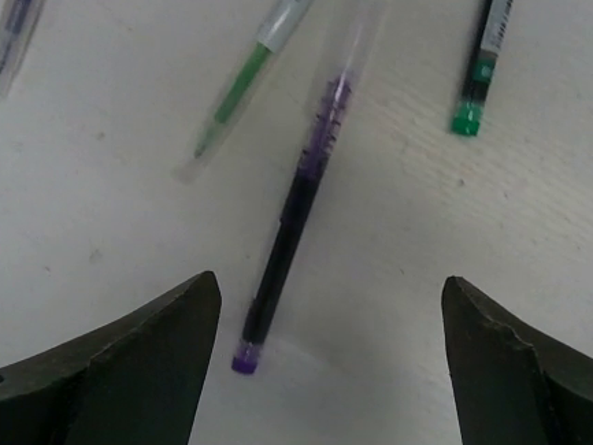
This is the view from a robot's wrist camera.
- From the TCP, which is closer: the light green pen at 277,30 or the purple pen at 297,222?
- the purple pen
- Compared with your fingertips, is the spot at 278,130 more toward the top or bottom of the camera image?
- top
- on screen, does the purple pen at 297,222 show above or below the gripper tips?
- above
